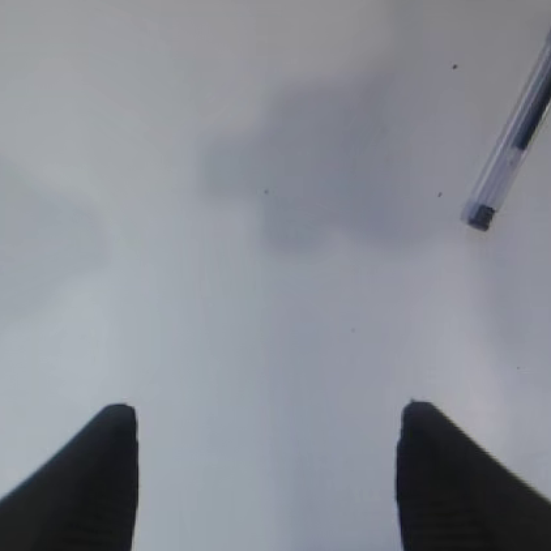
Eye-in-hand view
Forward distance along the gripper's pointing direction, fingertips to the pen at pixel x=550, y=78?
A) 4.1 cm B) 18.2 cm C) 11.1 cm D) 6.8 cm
B
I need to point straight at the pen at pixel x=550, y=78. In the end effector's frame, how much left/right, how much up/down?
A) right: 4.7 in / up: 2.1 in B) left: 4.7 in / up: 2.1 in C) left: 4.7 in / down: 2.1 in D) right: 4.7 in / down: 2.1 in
A
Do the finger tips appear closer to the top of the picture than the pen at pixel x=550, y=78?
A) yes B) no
B
